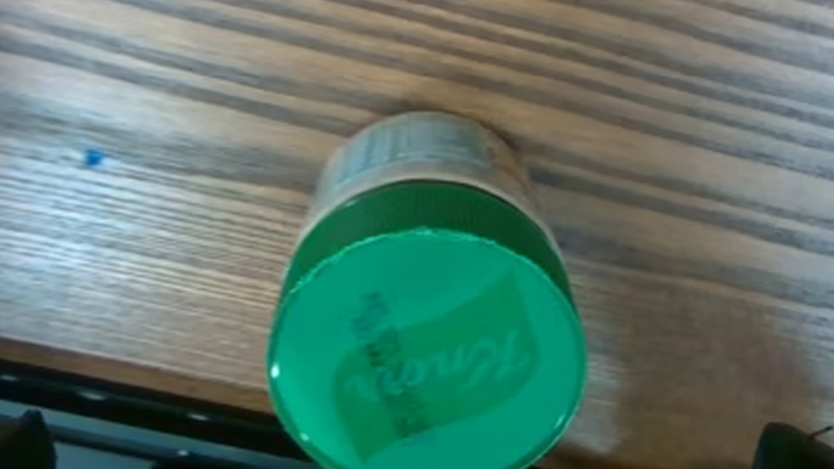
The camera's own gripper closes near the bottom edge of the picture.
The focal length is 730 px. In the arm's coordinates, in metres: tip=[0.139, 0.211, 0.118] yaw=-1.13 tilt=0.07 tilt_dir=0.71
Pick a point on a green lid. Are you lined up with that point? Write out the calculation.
Green lid: at (423, 349)
Where the gripper would land: (405, 279)
Error right in the picture ≈ 0.003 m
Error up in the picture ≈ -0.016 m
Picture right, in the arm's axes = (cos(yaw), sin(yaw)) = (cos(-1.13), sin(-1.13)) = (0.427, -0.904)
Picture up, in the arm's axes = (-sin(yaw), cos(yaw)) = (0.904, 0.427)
Move = error right × picture right + error up × picture up = 0.003 × (0.427, -0.904) + (-0.016) × (0.904, 0.427) = (-0.013, -0.010) m
Goal = tip + move = (0.139, 0.211) + (-0.013, -0.010) = (0.126, 0.201) m
Distance to move = √((-0.013)² + (-0.010)²) = 0.016 m
Lined up (within 0.02 m)? 0.016 < 0.02, so yes
